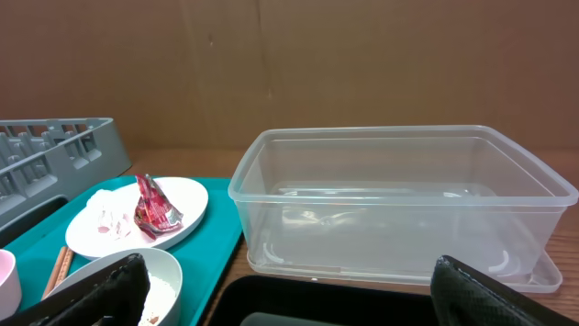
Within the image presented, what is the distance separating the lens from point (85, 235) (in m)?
0.389

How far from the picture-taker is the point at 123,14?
571 mm

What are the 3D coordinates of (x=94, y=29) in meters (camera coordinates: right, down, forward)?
(-0.396, -0.271, 0.596)

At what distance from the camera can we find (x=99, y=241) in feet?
1.262

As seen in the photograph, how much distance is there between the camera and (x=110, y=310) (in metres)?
0.077

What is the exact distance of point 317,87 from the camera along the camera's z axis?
1.892 feet

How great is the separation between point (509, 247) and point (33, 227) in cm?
58.9

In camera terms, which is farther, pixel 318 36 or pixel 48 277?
pixel 318 36

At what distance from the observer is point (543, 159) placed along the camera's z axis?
1.713ft

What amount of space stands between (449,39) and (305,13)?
25.0 cm

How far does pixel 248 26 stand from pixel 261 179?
307mm

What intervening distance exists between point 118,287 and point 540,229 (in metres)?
0.330

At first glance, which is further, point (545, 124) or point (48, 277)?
point (545, 124)

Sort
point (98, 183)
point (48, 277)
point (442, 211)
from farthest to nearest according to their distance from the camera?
1. point (98, 183)
2. point (48, 277)
3. point (442, 211)

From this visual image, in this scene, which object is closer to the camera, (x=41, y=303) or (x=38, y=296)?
(x=41, y=303)

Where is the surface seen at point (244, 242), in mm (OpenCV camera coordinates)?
(-58, 103, 383)

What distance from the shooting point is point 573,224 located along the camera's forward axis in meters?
0.369

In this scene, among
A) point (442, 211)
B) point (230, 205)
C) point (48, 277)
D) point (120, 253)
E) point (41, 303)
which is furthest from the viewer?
point (230, 205)

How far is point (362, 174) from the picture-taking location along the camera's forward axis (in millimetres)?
456

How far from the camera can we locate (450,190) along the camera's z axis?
1.435ft

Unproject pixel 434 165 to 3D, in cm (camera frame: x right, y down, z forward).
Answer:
(21.1, 0.4, 43.2)

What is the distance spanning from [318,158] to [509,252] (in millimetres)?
254

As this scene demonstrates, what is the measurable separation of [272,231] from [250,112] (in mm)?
367
